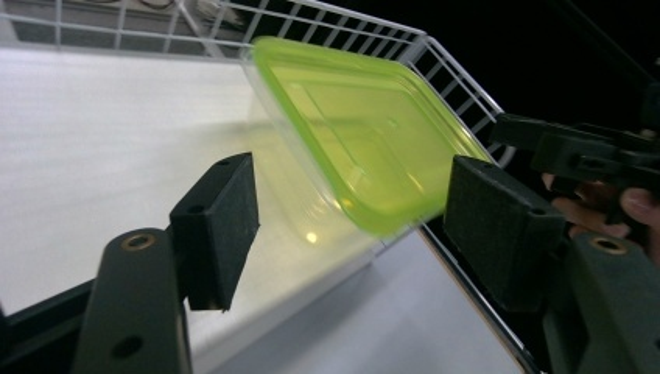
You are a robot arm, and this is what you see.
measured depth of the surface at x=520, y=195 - 0.08m.
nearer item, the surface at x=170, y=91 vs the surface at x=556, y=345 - The surface at x=556, y=345.
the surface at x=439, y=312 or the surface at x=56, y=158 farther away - The surface at x=439, y=312.
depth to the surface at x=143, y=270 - 0.07m.
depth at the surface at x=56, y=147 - 0.31m.
